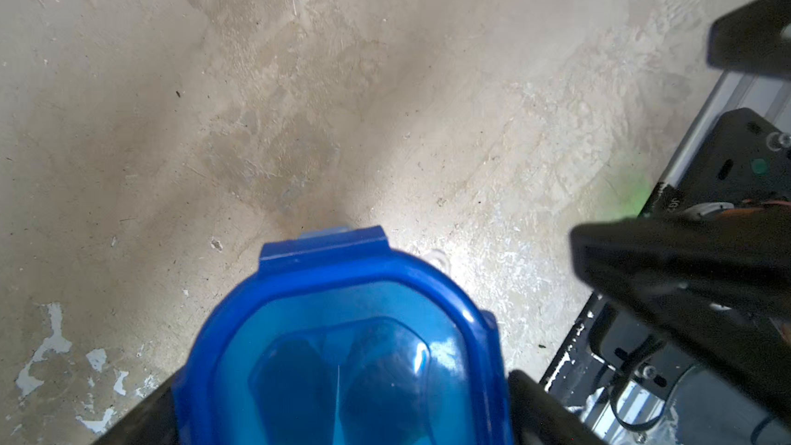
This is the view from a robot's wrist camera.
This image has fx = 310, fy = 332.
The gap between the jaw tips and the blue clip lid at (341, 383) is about 0.021 m.
